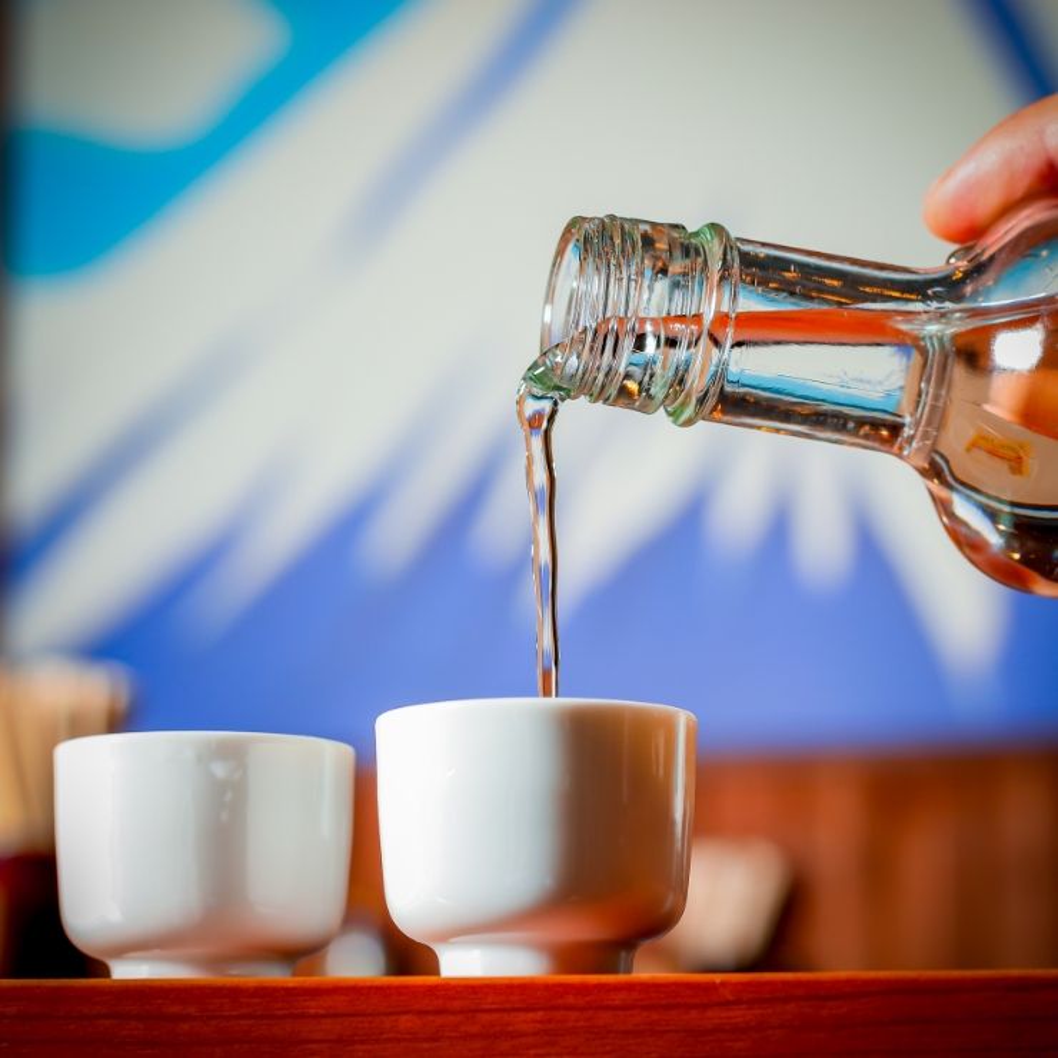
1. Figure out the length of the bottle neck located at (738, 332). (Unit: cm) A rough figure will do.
7cm
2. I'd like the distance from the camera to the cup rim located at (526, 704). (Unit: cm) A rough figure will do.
32cm
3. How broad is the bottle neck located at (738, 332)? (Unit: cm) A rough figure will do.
3cm
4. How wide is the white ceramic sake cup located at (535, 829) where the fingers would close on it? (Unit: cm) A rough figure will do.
5cm
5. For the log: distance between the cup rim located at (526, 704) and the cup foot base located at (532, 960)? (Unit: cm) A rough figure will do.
4cm
